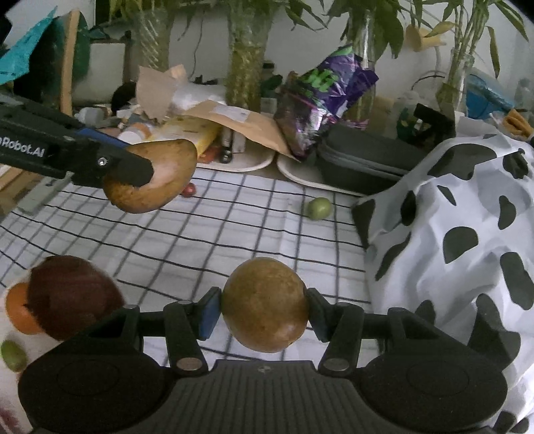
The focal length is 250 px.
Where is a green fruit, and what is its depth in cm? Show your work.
Position in the image: (319, 208)
Opposite edges: (319, 197), (319, 219)
Size in the image = 219 - 197 = 22 px
Physical size: about 2.9 cm
Depth = focal length * physical size / size in the image = 250 * 2.9 / 22 = 33.0 cm
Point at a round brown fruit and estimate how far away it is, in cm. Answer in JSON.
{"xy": [264, 303], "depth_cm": 12.2}
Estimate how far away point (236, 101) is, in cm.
45.3
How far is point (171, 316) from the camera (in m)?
0.084
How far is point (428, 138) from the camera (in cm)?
39.5
